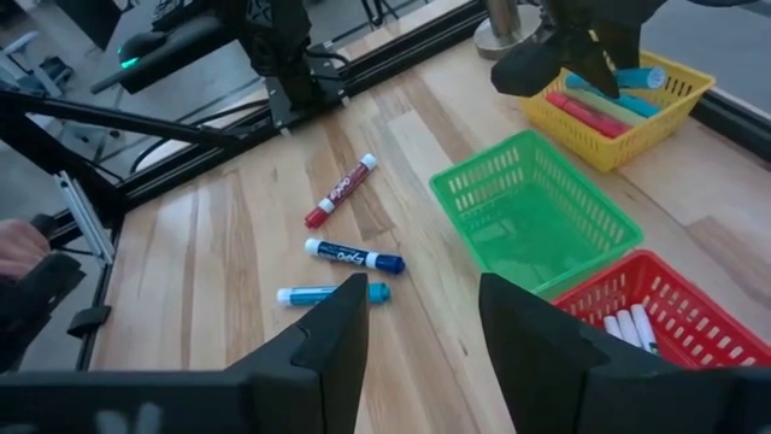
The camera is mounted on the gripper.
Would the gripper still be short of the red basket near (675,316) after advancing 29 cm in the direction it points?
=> No
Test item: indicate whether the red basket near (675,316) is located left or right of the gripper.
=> Right
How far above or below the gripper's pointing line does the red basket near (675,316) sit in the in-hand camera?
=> Down: 9.6 cm
